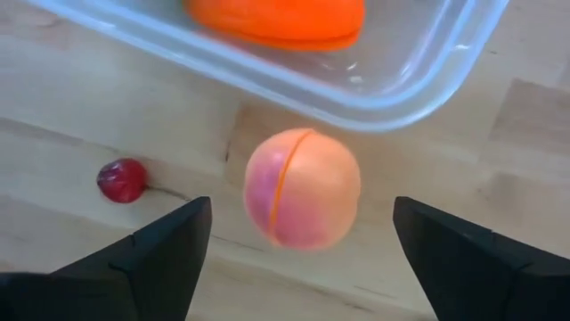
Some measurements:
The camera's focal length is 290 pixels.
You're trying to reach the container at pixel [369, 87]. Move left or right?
The answer is right.
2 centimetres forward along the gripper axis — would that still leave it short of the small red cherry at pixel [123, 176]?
yep
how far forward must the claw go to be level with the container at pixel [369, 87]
Something like 4.8 centimetres.
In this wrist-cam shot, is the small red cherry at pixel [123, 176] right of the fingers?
nope
